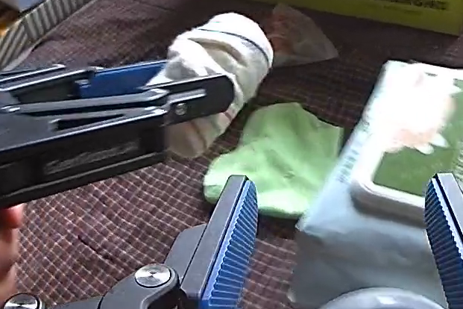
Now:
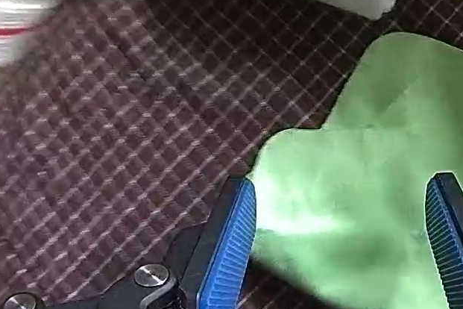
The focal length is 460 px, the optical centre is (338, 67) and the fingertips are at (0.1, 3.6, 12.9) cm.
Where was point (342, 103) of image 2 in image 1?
[241, 139]
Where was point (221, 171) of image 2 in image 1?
[193, 179]
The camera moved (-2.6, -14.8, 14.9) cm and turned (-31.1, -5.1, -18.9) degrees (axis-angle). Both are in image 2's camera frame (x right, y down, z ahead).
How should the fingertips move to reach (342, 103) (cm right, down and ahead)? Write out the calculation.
Match in image 1: (241, 139)
Lens distortion: small
Corrected for the turn = (241, 139) rotated by (31.1, 5.1, 18.9) degrees = (302, -148)
Parallax in y = -148 − 103 = -251 px
Pixels from centre = -148 − 67 = -215 px
Depth = (focal length × move down − pixels from centre × move ahead) / parallax = (460 × (-14.8) − (-215) × 14.9) / (-251) = (-6808 − (-3203.5)) / (-251) = -3604.5 / (-251) = 14.4 cm
Right of the camera = (x − centre x) × depth / focal length = (342 − 338) × 14.4 / 460 = 0.1 cm
Down from the camera = (y − centre y) × depth / focal length = (103 − 67) × 14.4 / 460 = 1.1 cm
Offset = (right, down, depth) − fingertips = (0.1, 1.1, 14.4) − (0.1, 3.6, 12.9) = (0.0, -2.5, 1.5) cm
Is that point where the fingertips would close? no
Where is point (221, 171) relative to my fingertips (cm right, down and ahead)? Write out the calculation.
Match in image 1: (193, 179)
Lens distortion: large, but it has little effect on this depth
Corrected for the turn = (193, 179) rotated by (31.1, 5.1, 18.9) degrees = (245, -121)
Parallax in y = -121 − 171 = -292 px
Pixels from centre = -121 − 67 = -188 px
Depth = (focal length × move down − pixels from centre × move ahead) / parallax = (460 × (-14.8) − (-188) × 14.9) / (-292) = (-6808 − (-2801.2)) / (-292) = -4006.8 / (-292) = 13.7 cm
Right of the camera ≈ -3.6 cm
Down from the camera ≈ 3.2 cm
Offset = (right, down, depth) − fingertips = (-3.6, 3.2, 13.7) − (0.1, 3.6, 12.9) = (-3.7, -0.4, 0.8) cm
Is that point where the fingertips would close? maybe
